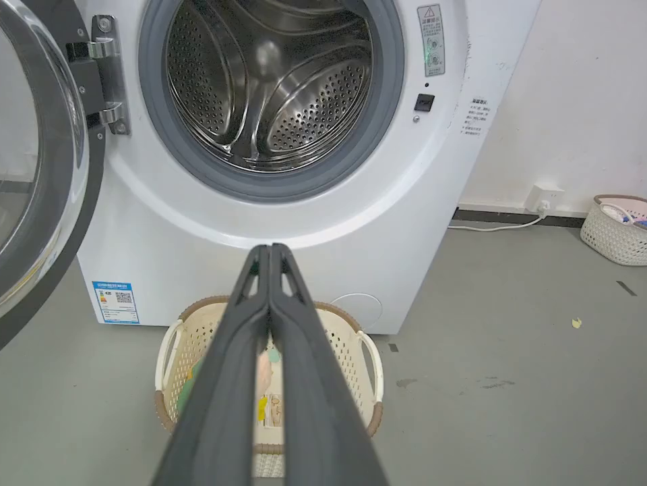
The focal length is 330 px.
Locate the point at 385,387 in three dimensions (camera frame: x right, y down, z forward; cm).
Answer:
(11.4, 27.2, 64.5)

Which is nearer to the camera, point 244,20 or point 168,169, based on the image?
point 168,169

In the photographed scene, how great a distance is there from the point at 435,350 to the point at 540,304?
0.383 metres

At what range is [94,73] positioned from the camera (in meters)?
0.331

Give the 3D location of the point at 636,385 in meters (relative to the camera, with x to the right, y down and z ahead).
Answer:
(0.662, 0.301, 0.756)

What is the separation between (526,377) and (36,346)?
98.3 cm

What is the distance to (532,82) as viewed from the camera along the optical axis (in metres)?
0.989

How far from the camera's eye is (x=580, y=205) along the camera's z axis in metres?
1.285

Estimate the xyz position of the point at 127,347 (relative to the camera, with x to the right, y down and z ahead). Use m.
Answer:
(-0.382, 0.205, 0.596)

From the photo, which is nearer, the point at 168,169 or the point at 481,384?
the point at 168,169

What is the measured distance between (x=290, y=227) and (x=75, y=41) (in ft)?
1.195

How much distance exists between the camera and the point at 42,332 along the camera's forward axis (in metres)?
0.584

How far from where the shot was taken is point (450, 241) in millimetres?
1113

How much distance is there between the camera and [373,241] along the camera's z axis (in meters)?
0.556

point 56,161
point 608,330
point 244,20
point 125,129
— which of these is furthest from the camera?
point 608,330

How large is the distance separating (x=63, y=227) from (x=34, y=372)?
0.455m

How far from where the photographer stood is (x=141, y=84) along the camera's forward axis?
15.12 inches

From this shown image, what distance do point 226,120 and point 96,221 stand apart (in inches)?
16.02

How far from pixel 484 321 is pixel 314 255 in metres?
0.519

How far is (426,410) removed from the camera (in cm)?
62.5

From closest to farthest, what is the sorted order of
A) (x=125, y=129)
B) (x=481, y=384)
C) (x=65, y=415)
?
(x=125, y=129) < (x=65, y=415) < (x=481, y=384)

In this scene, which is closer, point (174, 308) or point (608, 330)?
point (174, 308)

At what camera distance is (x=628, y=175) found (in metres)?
1.231
